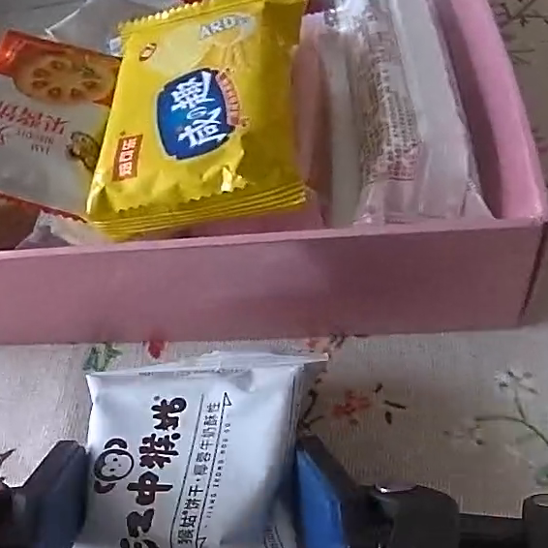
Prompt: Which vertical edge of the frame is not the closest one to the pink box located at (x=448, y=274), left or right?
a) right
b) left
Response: b

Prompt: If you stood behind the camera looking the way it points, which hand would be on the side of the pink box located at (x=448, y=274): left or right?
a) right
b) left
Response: a

